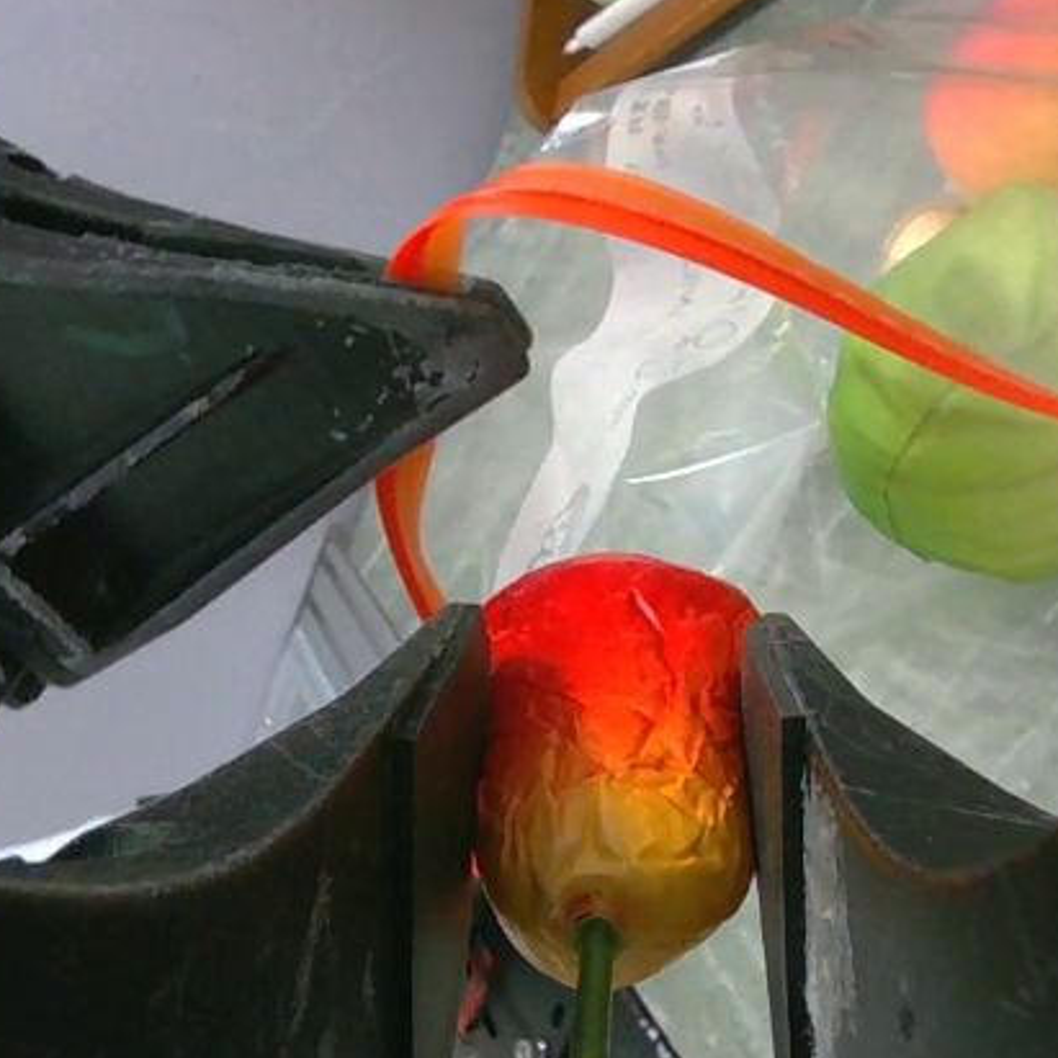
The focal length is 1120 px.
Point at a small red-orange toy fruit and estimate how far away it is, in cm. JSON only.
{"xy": [616, 861], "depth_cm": 12.1}
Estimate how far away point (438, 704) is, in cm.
10.8
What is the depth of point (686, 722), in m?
0.129
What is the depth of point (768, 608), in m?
0.405
